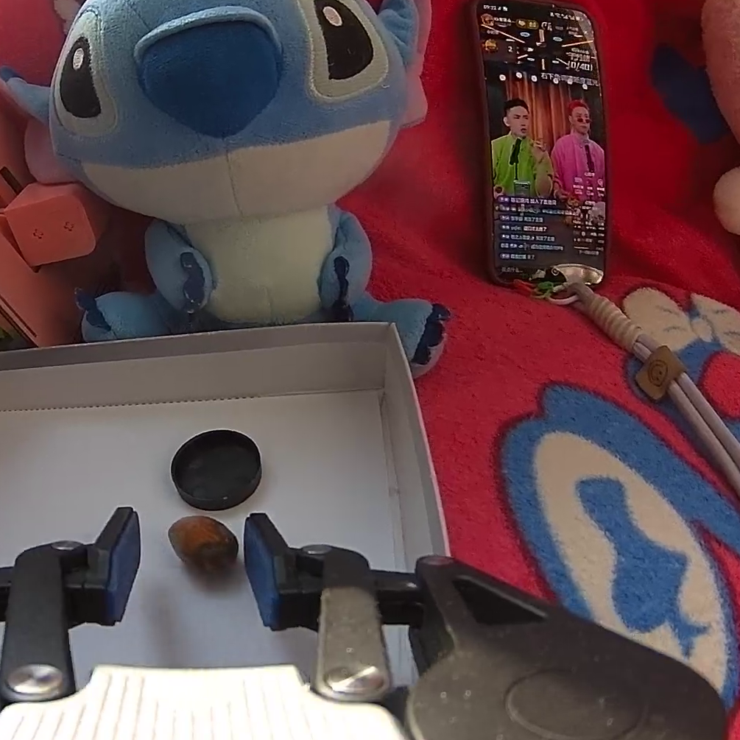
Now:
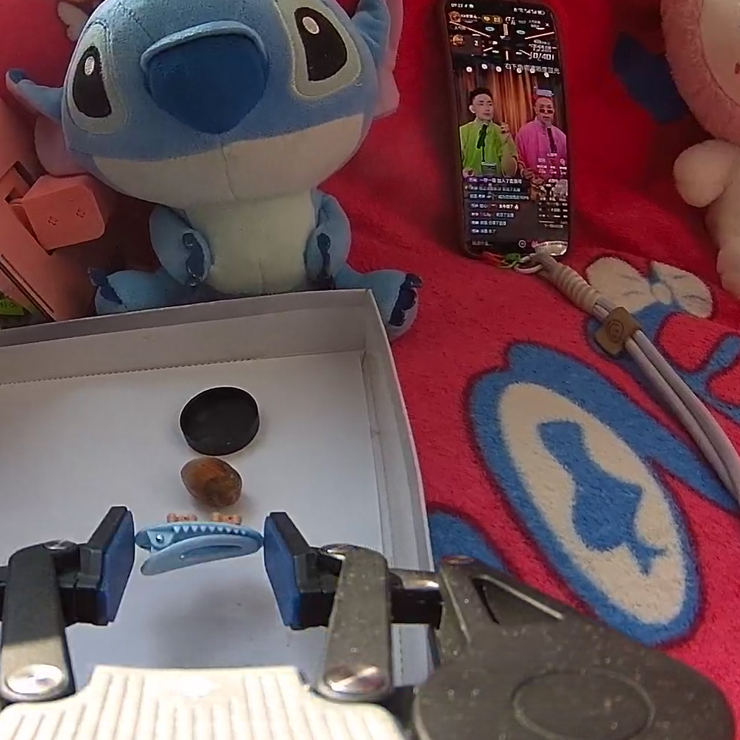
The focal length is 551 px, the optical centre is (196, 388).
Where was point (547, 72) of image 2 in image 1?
[585, 84]
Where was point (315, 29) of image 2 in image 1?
[337, 21]
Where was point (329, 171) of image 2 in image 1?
[349, 185]
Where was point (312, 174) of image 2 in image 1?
[330, 187]
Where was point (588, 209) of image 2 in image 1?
[626, 234]
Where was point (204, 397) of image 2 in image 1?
[199, 441]
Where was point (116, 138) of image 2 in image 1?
[106, 142]
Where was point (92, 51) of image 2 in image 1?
[81, 43]
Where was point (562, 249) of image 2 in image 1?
[597, 277]
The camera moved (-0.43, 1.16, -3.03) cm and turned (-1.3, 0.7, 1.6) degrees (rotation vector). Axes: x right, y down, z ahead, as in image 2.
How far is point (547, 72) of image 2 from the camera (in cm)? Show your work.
Match in image 1: (585, 84)
Lens distortion: too large to triangulate
Estimated depth ≈ 23.6 cm
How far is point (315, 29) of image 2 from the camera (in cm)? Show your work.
Match in image 1: (337, 21)
Lens distortion: too large to triangulate
Estimated depth ≈ 18.6 cm
